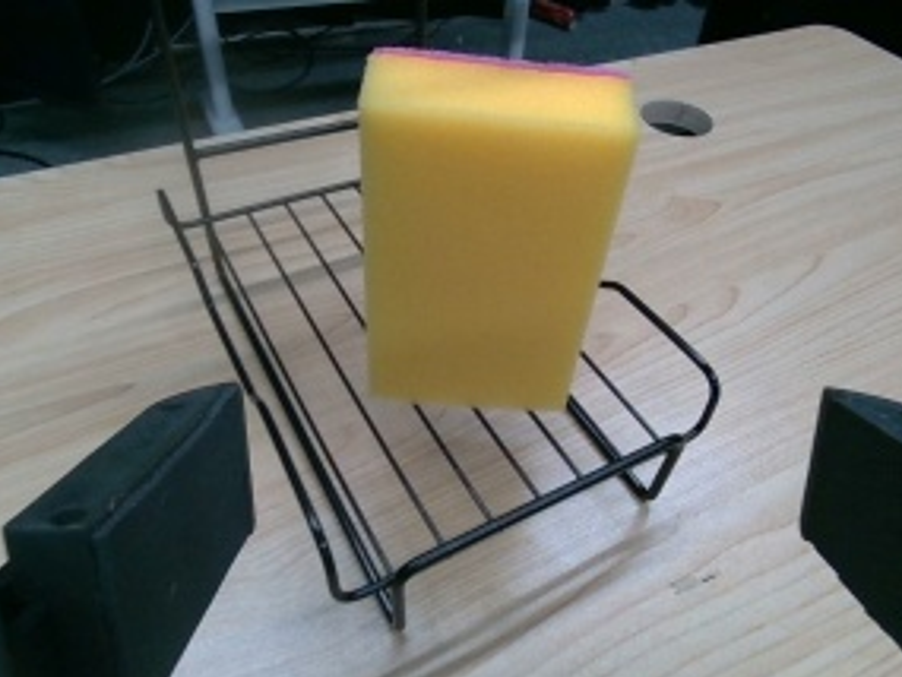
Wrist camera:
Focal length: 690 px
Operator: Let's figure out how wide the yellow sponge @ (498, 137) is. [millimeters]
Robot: ~66 millimeters
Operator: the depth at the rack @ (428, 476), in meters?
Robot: ~0.265 meters
